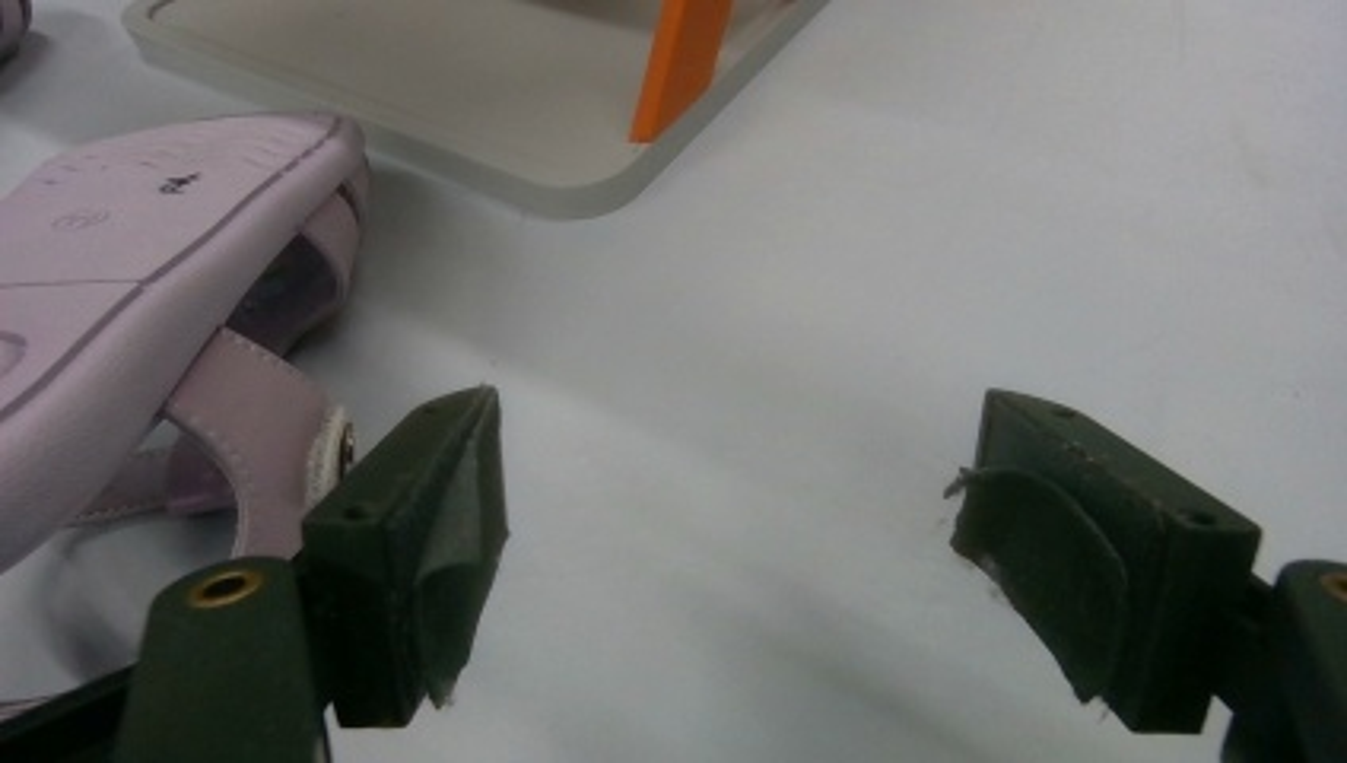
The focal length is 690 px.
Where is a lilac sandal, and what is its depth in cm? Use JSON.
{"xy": [179, 230], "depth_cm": 12.5}
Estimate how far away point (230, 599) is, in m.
0.060
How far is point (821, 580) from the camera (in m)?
0.140
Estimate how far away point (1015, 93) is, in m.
0.243
